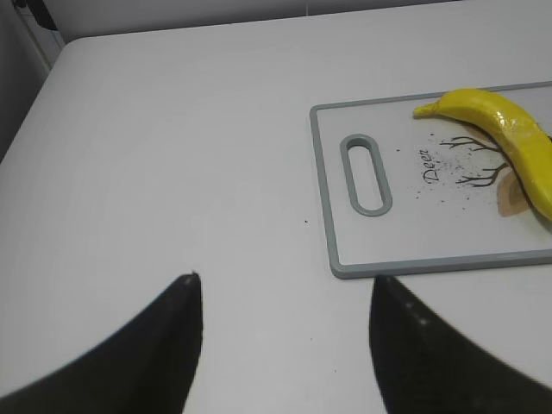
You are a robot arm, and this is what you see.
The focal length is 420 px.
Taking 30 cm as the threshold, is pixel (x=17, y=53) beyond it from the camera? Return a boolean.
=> True
